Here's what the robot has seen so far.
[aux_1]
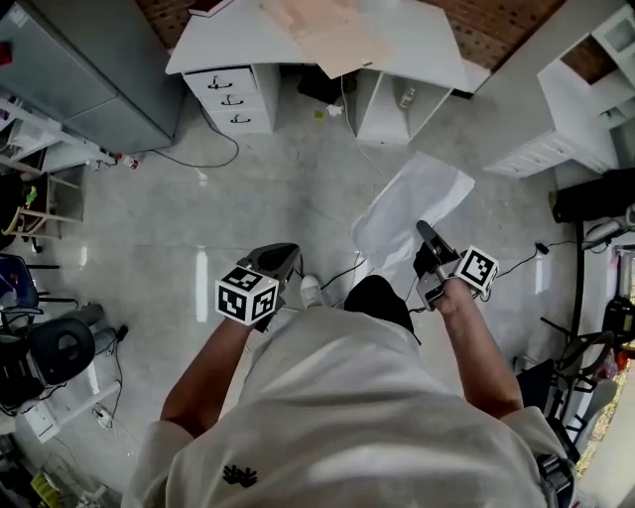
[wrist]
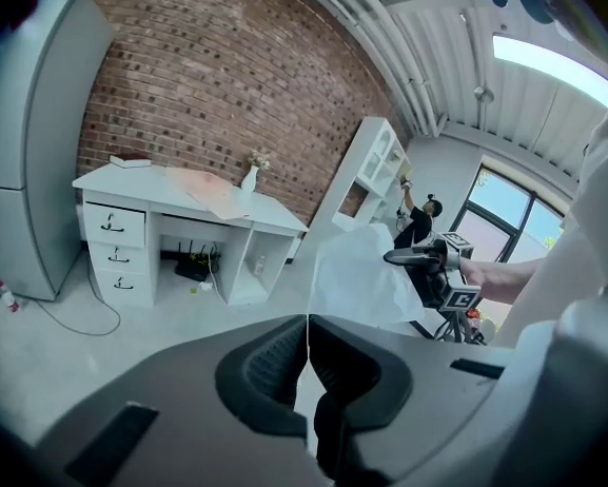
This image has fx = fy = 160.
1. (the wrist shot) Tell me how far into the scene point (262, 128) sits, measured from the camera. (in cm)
110.5 cm from the camera.
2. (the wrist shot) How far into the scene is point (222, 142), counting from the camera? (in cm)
That's 101.6 cm.
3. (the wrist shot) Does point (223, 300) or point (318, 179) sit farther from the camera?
I'd go with point (318, 179).
